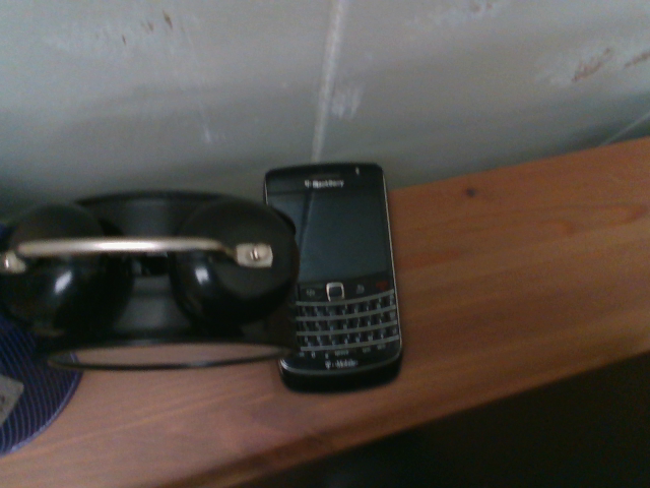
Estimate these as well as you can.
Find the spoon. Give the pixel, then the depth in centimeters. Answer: spoon not visible
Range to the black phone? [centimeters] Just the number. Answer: 31.5
